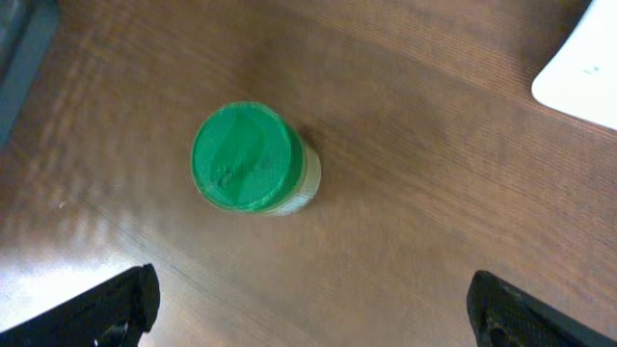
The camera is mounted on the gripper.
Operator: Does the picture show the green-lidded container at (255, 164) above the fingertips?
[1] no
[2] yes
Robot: [2]
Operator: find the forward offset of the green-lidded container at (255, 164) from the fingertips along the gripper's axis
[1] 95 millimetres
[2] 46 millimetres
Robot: [1]
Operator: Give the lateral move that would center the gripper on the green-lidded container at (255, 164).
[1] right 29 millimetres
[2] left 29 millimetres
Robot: [2]
